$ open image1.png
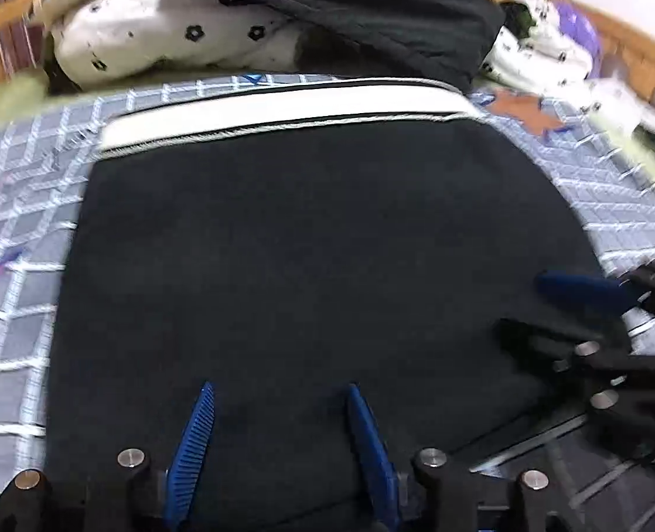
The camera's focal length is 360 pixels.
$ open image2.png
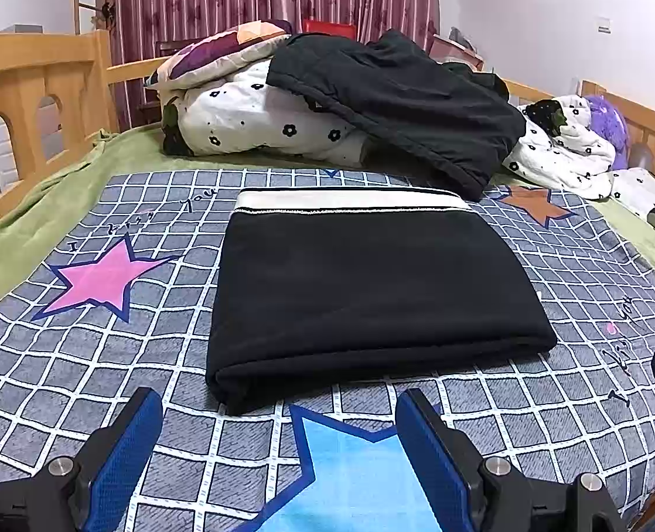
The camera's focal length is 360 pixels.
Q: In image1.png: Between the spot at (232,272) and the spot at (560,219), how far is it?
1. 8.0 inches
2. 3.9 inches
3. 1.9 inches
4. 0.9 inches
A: 1. 8.0 inches
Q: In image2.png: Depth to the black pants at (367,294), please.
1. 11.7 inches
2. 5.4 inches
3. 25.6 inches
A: 1. 11.7 inches
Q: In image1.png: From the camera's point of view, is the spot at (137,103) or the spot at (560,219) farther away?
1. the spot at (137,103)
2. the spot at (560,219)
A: 1. the spot at (137,103)
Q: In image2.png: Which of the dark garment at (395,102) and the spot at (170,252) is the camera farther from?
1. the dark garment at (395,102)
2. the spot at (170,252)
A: 1. the dark garment at (395,102)
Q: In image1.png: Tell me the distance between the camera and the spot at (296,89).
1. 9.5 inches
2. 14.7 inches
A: 1. 9.5 inches
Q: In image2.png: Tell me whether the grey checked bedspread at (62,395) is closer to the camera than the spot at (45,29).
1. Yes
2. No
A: 1. Yes
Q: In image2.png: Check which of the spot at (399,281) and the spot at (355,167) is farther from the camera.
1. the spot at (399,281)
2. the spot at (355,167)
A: 2. the spot at (355,167)
